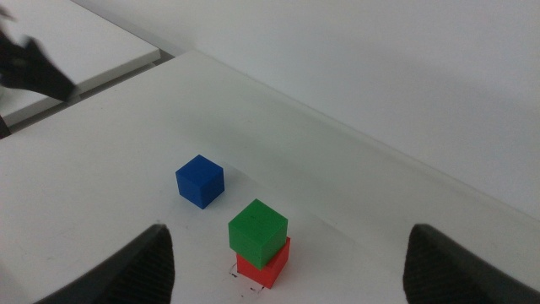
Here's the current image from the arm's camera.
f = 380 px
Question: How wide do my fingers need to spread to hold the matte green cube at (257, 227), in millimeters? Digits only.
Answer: 65

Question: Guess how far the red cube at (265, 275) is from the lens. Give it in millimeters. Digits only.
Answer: 470

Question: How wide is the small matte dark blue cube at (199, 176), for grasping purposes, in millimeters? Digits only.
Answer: 71

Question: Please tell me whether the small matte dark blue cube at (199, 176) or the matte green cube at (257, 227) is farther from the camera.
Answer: small matte dark blue cube

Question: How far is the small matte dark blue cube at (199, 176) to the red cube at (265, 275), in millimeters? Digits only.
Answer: 169

